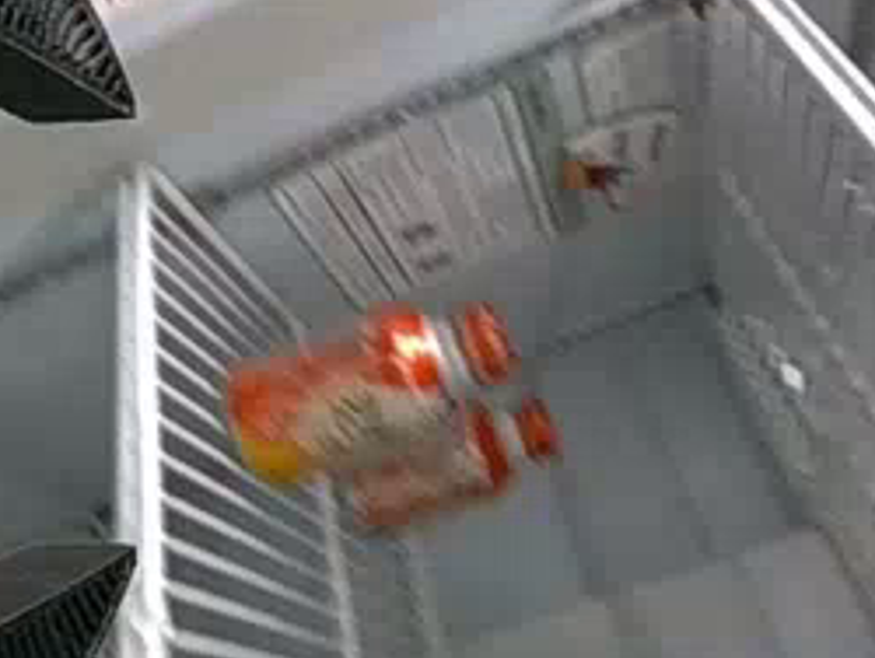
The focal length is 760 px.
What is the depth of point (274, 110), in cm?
37.6
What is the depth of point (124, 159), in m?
0.38
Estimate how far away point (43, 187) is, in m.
0.38
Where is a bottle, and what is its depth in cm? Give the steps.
Location: (337, 404)
Edge pixels: (241, 442), (506, 333)
Span in pixels = sqrt((506 - 241)**2 + (442 - 333)**2) = 287 px
True span ~ 12.9 cm
Distance = focal length * true span / span in pixels = 760 * 12.9 / 287 = 34.2 cm
